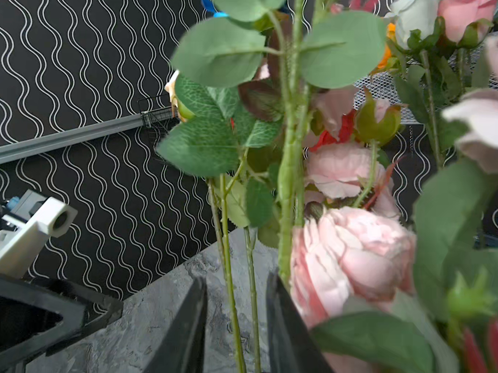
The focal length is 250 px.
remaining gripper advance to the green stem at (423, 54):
9 in
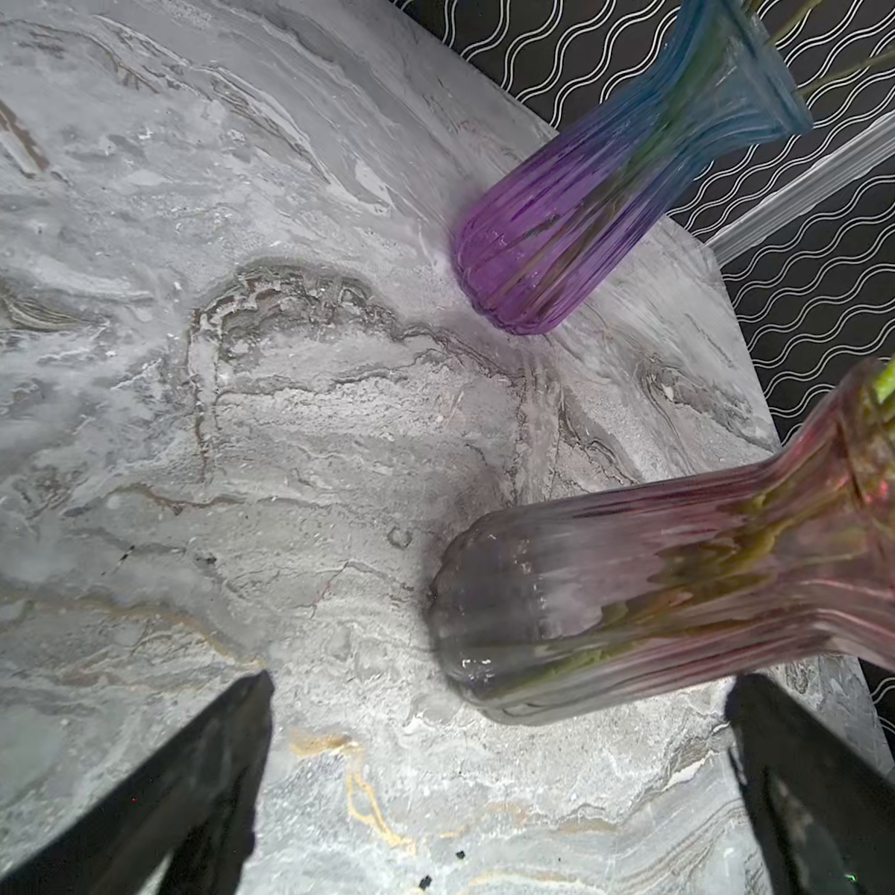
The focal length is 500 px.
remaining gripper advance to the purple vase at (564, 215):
11 in
